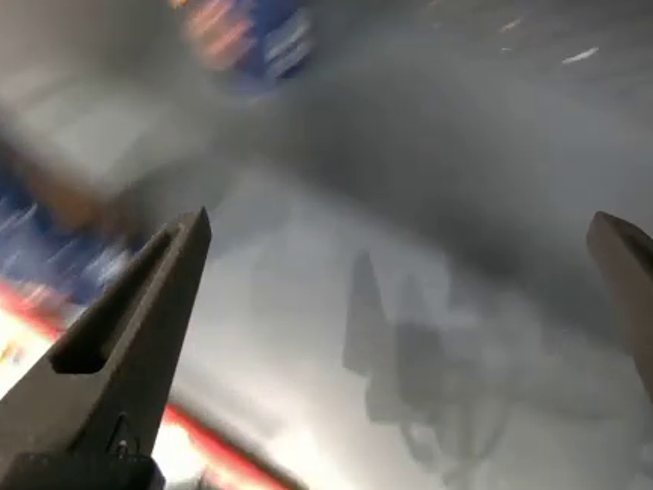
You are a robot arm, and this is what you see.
nearer the camera? the surface at (552, 273) or the surface at (507, 77)
Reply in plain English.
Answer: It looks like the surface at (552, 273) is nearer.
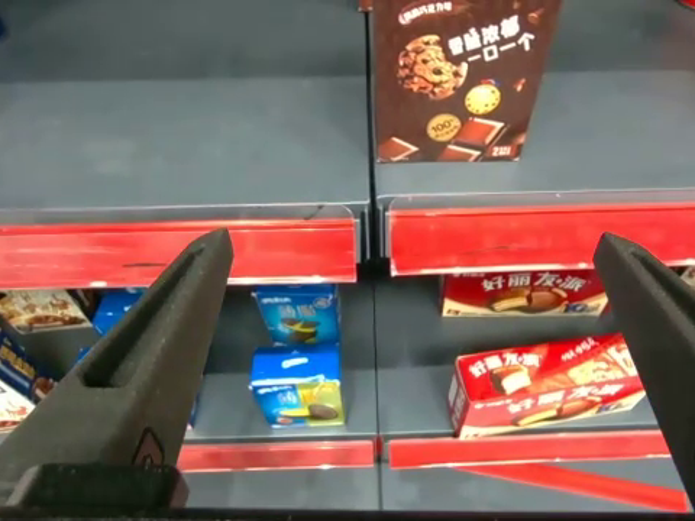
nearer the camera? the surface at (303, 358) or the surface at (25, 201)
Reply in plain English.
Answer: It looks like the surface at (25, 201) is nearer.
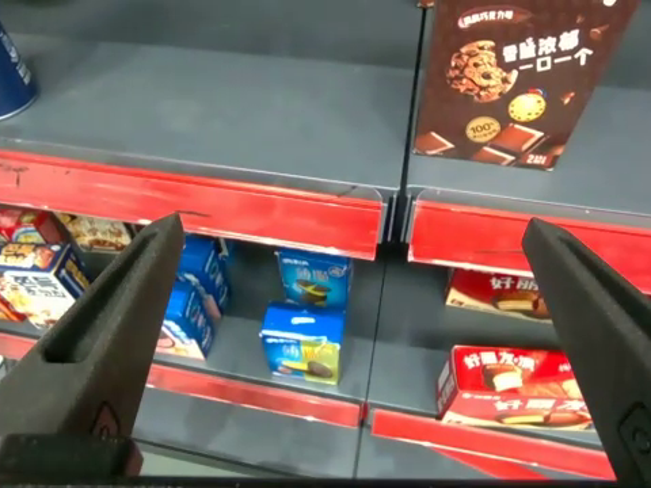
nearer the camera? the surface at (472, 57) or the surface at (115, 25)
Reply in plain English.
Answer: It looks like the surface at (472, 57) is nearer.
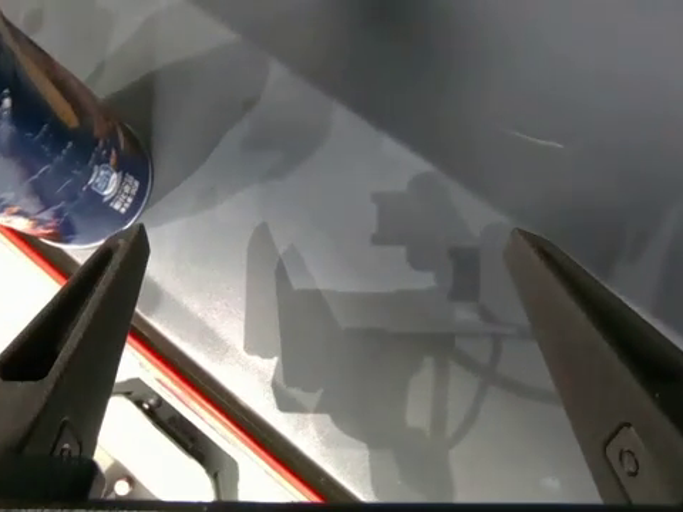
nearer the camera? the surface at (4, 420) or the surface at (255, 81)
Reply in plain English.
Answer: It looks like the surface at (4, 420) is nearer.
